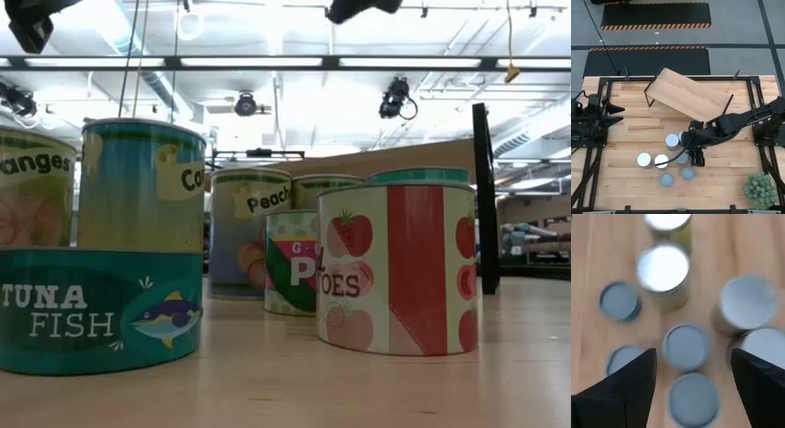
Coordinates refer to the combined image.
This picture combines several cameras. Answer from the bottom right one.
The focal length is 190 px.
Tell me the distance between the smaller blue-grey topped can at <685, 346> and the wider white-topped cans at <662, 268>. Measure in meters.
It comes to 0.108m.
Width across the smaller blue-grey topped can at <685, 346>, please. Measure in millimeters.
I'd say 62mm.
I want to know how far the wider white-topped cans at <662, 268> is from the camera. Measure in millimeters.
241mm or so.
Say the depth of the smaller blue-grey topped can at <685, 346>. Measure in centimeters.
The camera is 26.7cm from the smaller blue-grey topped can at <685, 346>.
